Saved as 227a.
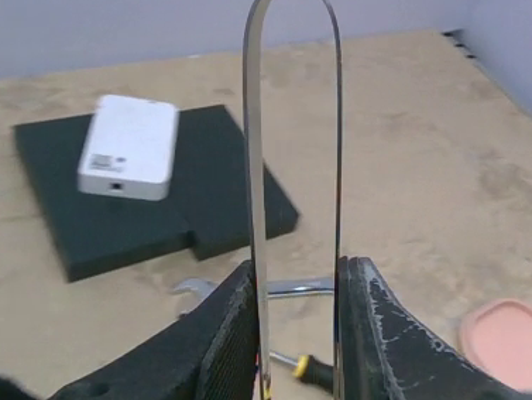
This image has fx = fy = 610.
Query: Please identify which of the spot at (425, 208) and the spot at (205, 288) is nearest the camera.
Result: Going with the spot at (205, 288).
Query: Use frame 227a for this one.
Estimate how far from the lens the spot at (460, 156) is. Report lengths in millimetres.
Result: I'd say 706 millimetres.
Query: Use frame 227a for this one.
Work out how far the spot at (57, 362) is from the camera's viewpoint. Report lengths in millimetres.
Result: About 446 millimetres.
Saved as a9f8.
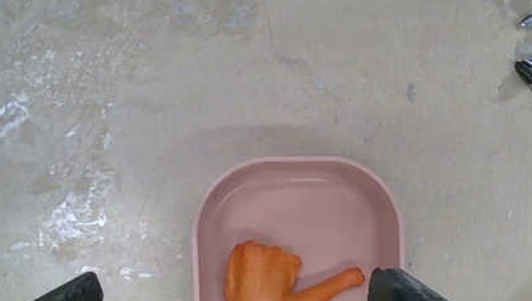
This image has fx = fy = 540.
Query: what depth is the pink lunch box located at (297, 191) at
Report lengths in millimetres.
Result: Its depth is about 293 millimetres.
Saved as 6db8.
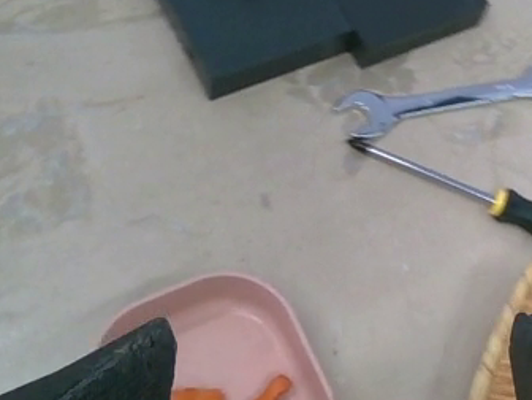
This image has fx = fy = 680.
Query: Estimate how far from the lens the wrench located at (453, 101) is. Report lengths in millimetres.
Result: Approximately 444 millimetres.
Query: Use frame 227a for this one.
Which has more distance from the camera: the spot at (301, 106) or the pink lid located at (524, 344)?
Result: The spot at (301, 106) is further.
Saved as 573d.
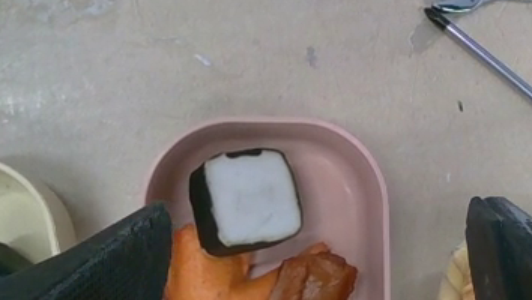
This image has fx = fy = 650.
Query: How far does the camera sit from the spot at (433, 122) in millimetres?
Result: It's about 319 millimetres away.
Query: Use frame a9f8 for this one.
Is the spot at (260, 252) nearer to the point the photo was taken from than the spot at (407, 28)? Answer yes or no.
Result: Yes
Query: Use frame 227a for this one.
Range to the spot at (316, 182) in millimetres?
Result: 622 millimetres from the camera.
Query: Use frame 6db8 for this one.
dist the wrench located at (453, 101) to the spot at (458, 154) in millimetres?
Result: I get 40 millimetres.
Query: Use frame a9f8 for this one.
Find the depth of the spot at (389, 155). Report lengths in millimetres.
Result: Looks like 304 millimetres.
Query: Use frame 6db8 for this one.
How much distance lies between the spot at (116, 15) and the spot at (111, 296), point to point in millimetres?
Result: I get 185 millimetres.
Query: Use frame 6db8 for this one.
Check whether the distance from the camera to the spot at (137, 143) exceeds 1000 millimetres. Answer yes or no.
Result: No
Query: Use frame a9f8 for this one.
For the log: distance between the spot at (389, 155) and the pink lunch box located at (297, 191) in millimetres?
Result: ~57 millimetres
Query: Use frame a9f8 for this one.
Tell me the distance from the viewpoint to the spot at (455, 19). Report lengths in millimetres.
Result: About 316 millimetres.
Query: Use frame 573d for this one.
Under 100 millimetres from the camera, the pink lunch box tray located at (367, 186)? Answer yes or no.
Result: No
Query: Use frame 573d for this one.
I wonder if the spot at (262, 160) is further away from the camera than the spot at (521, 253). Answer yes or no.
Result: Yes
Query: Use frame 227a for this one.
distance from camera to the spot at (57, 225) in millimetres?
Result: About 492 millimetres.
